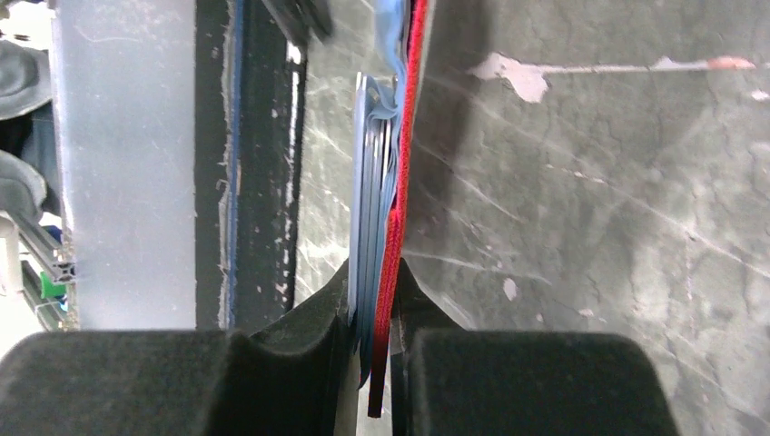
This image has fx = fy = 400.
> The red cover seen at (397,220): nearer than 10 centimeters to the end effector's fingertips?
yes
